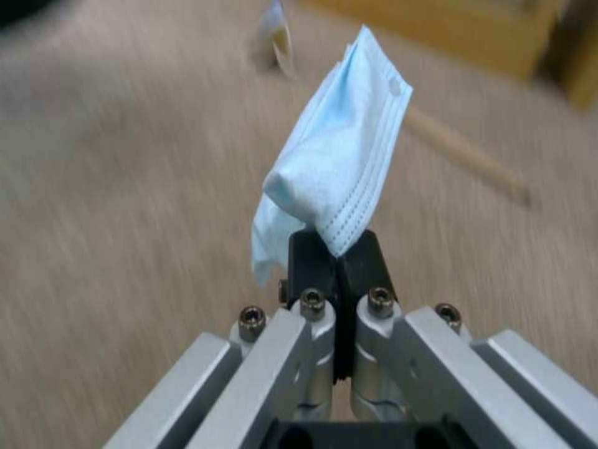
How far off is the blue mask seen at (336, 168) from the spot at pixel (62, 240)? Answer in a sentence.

The real-world distance between the spot at pixel (62, 240) and the blue mask seen at (336, 168) is approximately 30 cm.

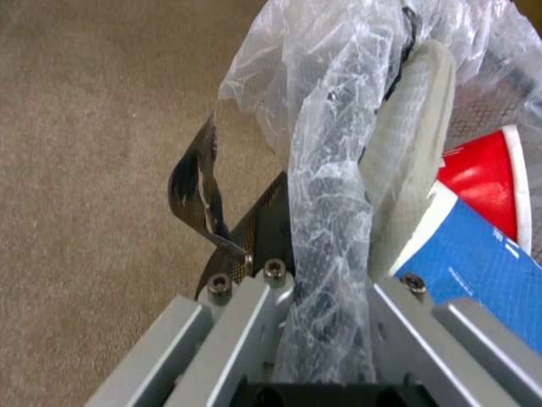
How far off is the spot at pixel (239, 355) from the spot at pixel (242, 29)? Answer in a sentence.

The real-world distance between the spot at pixel (242, 29) and the spot at pixel (239, 355) is approximately 78 cm.

